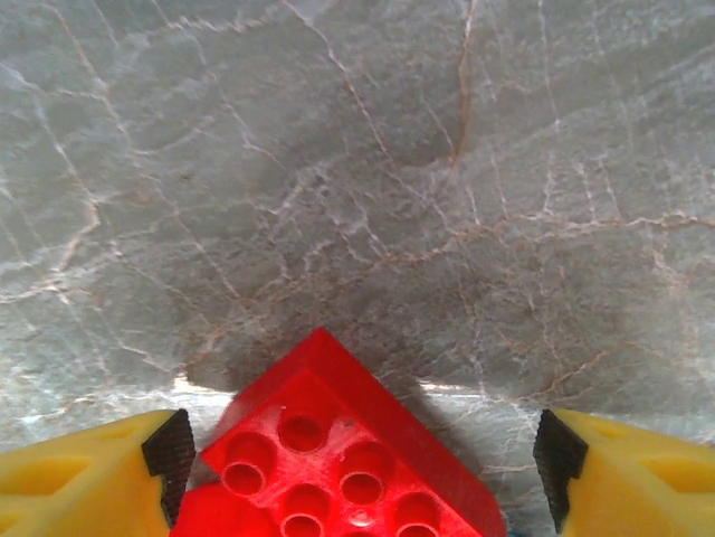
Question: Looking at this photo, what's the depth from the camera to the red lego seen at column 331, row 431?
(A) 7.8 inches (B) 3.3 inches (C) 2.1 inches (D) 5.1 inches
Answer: B

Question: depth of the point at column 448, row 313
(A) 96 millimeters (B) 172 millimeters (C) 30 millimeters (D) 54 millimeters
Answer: A

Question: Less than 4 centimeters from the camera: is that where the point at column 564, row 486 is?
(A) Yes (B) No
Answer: B

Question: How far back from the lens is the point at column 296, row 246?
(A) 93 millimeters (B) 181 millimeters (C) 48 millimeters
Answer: A

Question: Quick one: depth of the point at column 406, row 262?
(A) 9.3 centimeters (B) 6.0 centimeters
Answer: A

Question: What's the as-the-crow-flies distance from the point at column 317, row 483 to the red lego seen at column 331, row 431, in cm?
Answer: 1.3 centimeters

